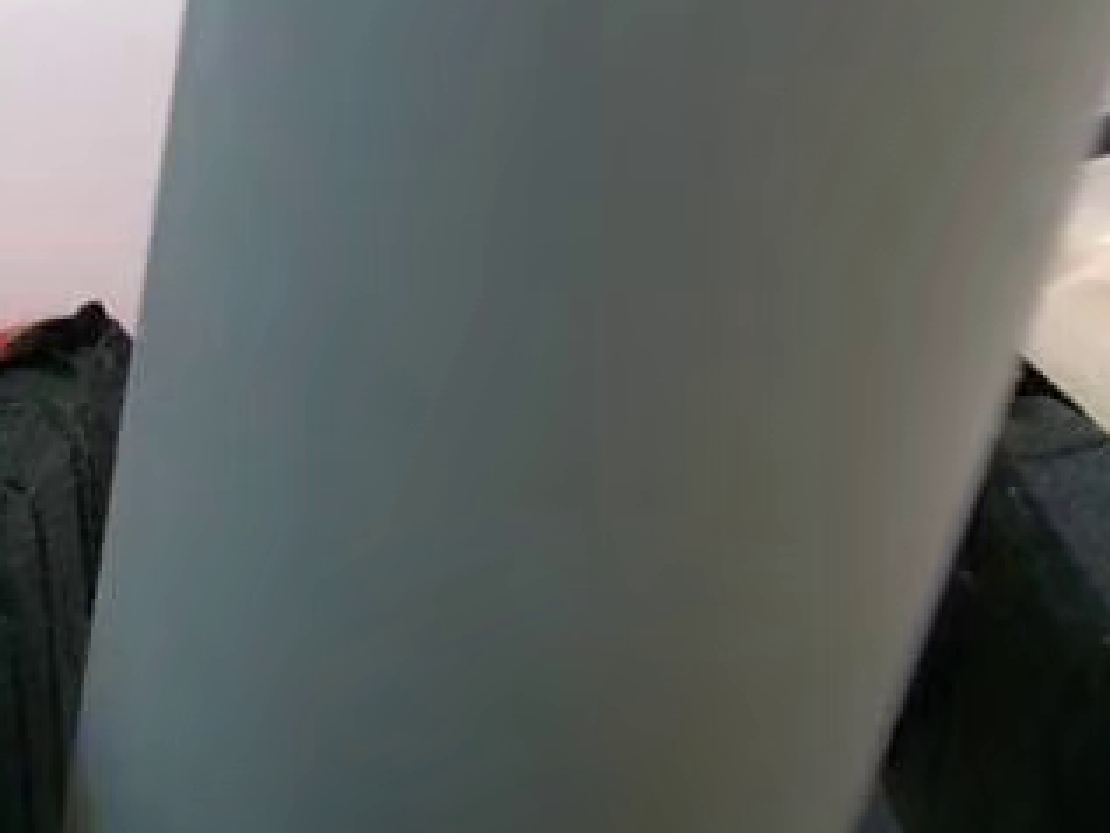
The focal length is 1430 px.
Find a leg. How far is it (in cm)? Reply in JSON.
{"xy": [698, 166], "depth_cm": 5.5}
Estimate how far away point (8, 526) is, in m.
0.071
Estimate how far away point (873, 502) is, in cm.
6.0
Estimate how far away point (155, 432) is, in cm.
6.4
